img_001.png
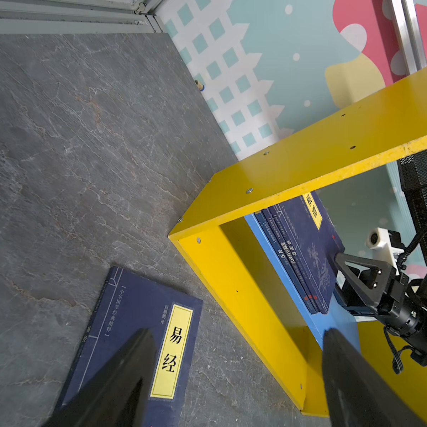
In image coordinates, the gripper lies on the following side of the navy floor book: right.
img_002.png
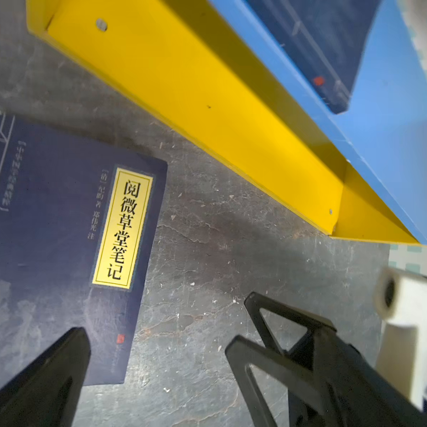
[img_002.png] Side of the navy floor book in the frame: left.
